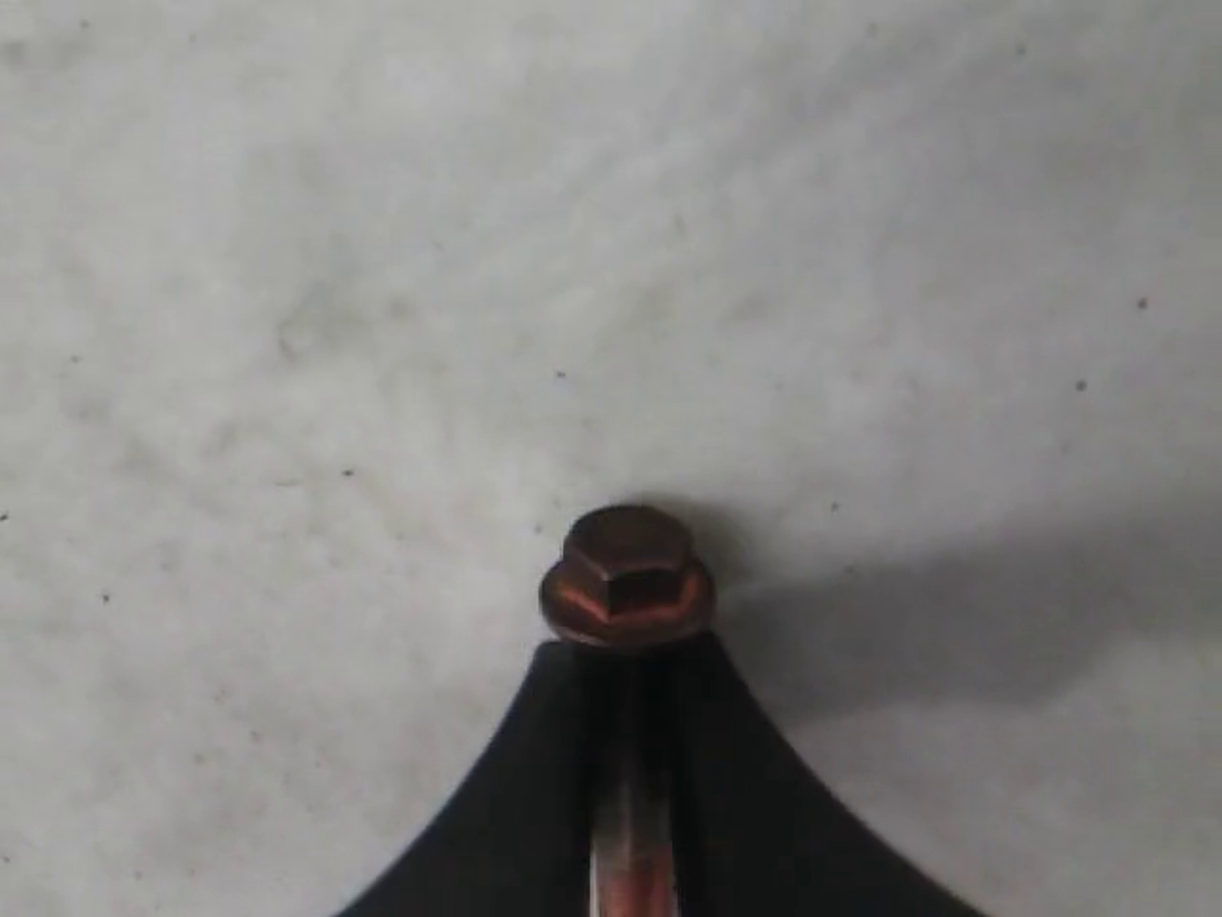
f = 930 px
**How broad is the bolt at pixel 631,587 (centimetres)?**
I'd estimate 1.9 cm.

